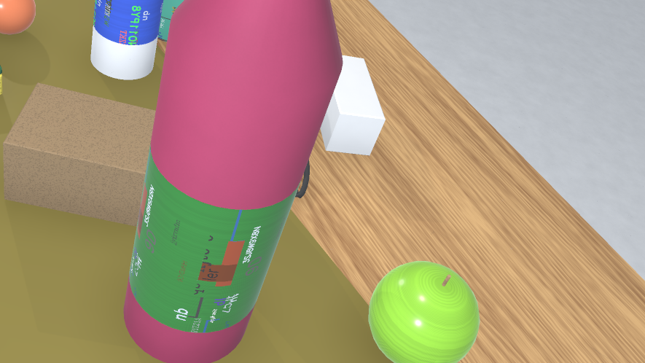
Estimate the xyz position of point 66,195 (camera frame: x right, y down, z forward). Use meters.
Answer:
(-0.191, 0.011, 0.517)

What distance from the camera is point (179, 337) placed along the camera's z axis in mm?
443

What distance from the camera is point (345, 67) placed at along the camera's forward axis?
0.71 metres

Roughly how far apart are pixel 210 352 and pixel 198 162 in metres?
0.17

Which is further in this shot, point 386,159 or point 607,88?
point 607,88

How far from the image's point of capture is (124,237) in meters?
0.53

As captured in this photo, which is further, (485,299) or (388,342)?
(485,299)

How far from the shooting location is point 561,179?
2.08 meters

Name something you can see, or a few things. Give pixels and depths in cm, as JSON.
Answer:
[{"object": "box", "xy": [79, 154], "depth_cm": 49.6}, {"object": "block", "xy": [353, 111], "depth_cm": 65.4}]

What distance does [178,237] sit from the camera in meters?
0.39

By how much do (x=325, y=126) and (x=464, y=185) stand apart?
0.15 metres

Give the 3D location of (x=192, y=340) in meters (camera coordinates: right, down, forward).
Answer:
(-0.084, 0.103, 0.445)

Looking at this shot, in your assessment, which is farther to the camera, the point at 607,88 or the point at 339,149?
the point at 607,88

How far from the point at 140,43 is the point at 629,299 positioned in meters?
0.52

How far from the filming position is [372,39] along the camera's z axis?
86.7cm

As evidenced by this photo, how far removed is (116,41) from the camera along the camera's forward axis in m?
0.64

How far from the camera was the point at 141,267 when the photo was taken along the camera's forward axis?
16.66 inches

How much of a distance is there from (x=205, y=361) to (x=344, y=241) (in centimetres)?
17.6
